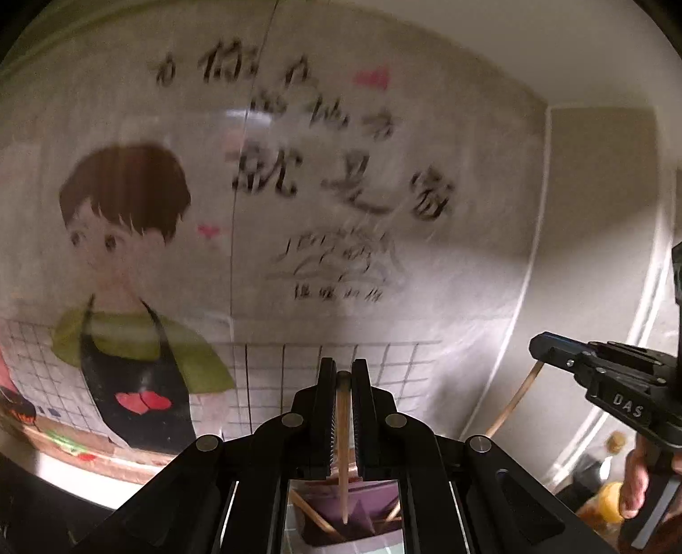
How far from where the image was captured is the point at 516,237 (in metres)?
0.324

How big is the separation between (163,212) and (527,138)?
1.469 ft

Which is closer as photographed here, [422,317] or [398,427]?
[398,427]

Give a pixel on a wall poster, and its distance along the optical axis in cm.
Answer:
(130, 260), 21.2 cm

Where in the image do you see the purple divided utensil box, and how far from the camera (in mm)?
[368,505], 299 mm

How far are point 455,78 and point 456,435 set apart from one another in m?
0.583

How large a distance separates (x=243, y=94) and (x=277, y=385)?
0.308 meters

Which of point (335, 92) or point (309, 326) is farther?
point (309, 326)

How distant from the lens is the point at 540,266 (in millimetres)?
330

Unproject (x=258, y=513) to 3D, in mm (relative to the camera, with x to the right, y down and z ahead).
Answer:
(-18, 50, 40)

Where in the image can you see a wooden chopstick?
[343, 452]

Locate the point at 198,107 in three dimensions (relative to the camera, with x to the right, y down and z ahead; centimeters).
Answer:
(-12.8, -15.6, 18.9)

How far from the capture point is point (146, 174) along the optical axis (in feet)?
0.638

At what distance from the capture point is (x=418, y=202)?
0.272 meters

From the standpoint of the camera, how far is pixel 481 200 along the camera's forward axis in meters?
0.292

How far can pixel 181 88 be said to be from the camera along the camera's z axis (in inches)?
6.99

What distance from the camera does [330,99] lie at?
0.218 meters

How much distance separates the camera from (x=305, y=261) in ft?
0.857

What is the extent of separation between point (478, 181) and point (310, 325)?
0.834 feet

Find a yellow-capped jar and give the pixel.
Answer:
[604, 496]
